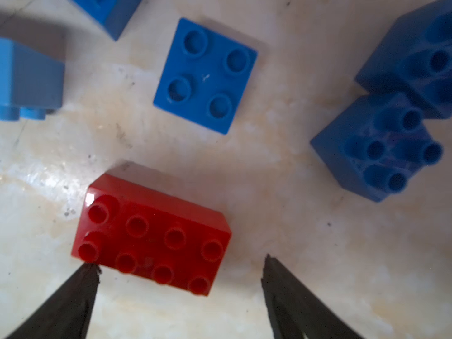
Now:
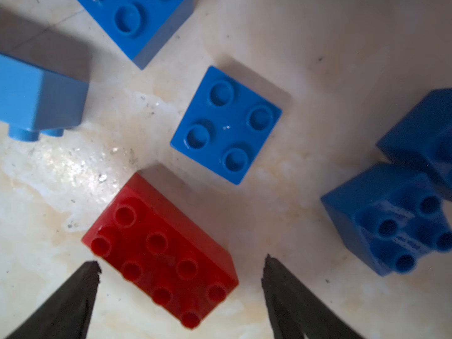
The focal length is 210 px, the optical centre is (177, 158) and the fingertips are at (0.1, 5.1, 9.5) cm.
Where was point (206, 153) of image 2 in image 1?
[190, 105]
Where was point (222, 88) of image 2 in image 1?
[196, 36]
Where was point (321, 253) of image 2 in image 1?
[318, 197]
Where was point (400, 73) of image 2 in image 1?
[366, 6]
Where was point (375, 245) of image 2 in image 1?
[367, 172]
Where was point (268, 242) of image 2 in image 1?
[266, 194]
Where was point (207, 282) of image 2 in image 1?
[200, 243]
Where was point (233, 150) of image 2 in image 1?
[216, 96]
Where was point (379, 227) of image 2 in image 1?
[368, 149]
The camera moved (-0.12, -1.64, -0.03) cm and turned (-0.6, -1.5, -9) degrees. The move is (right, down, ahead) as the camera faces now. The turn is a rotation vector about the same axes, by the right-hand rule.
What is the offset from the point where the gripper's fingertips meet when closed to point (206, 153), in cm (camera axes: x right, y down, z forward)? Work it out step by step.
Match in image 1: (190, 105)
Lens distortion: small
Without the rotation = (190, 105) rotated by (0.6, 1.5, 9) degrees = (204, 106)
Shift in y = 106 - 153 = -47 px
Pixels from centre = 106 - 158 = -52 px
Depth = (focal length * move down - pixels from centre * move ahead) / shift = (210 * (-1.64) - (-52) * (-0.03)) / (-47) = (-344.4 - 1.56) / (-47) = -345.96 / (-47) = 7.4 cm
Right of the camera = (x - centre x) * depth / focal length = (206 - 177) * 7.4 / 210 = 1.0 cm
Down from the camera = (y - centre y) * depth / focal length = (153 - 158) * 7.4 / 210 = -0.2 cm
From the fingertips = (right, down, depth) - fingertips = (1.0, -0.2, 7.4) - (0.1, 5.1, 9.5) = (0.9, -5.3, -2.1) cm
Between the fingers? no
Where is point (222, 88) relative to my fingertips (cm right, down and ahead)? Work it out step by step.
Match in image 1: (196, 36)
Lens distortion: small
Without the rotation = (196, 36) rotated by (0.6, 1.5, 9) degrees = (221, 38)
Shift in y = 38 - 88 = -50 px
Pixels from centre = 38 - 158 = -120 px
Depth = (focal length * move down - pixels from centre * move ahead) / shift = (210 * (-1.64) - (-120) * (-0.03)) / (-50) = (-344.4 - 3.6) / (-50) = -348 / (-50) = 7.0 cm
Right of the camera = (x - centre x) * depth / focal length = (222 - 177) * 7.0 / 210 = 1.5 cm
Down from the camera = (y - centre y) * depth / focal length = (88 - 158) * 7.0 / 210 = -2.3 cm
From the fingertips = (right, down, depth) - fingertips = (1.5, -2.3, 7.0) - (0.1, 5.1, 9.5) = (1.4, -7.4, -2.5) cm
Between the fingers? no
